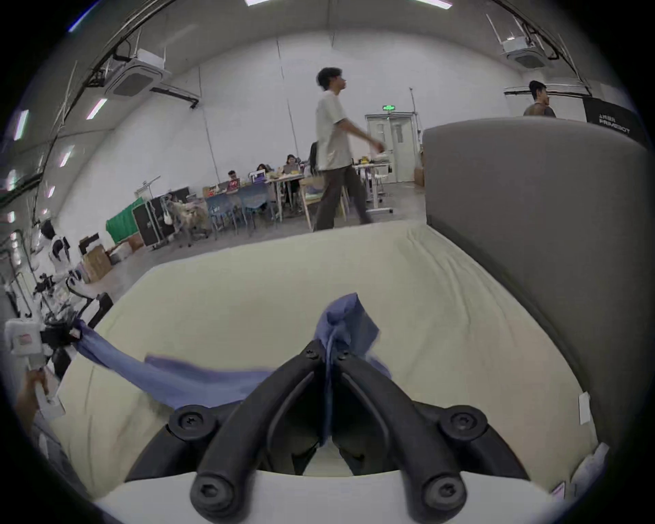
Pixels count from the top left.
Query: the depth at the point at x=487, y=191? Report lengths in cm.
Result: Maybe 46.8 centimeters.
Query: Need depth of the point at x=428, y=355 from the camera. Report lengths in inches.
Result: Looks like 13.6 inches.
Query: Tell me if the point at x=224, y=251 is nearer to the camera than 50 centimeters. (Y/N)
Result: N
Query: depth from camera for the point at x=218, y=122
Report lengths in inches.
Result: It's about 167.7 inches away.
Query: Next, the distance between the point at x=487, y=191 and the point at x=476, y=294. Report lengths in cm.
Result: 33.8 centimeters or so.
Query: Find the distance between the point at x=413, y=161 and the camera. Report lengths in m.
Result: It's about 5.287 meters away.
